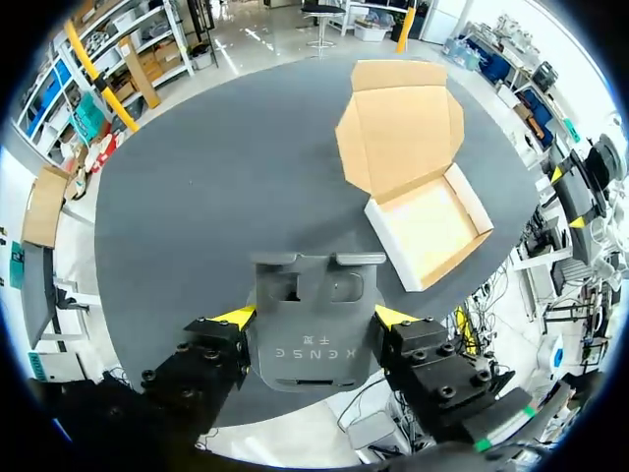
**Question:** Tell me the depth offset from the stand located at [313, 329] to the surface at [163, 331]. [cm]
**Answer:** The surface at [163, 331] is 15 cm farther back.

**Question:** Between the surface at [360, 184] and the surface at [242, 154], what's closest to the camera?
**Answer:** The surface at [360, 184].

**Question:** The surface at [448, 324] or the surface at [443, 212]: which one is farther away from the camera?
**Answer:** It would be the surface at [448, 324].

**Question:** Compute the depth of the surface at [302, 229] in camera coordinates. [cm]
**Answer:** Looks like 29 cm.

**Question:** Estimate the distance that separates the stand located at [313, 329] and the surface at [163, 331]. [cm]
**Answer:** Somewhere around 31 cm.

**Question:** I'd like the distance from the camera to the surface at [457, 259]. [cm]
**Answer:** Roughly 26 cm.

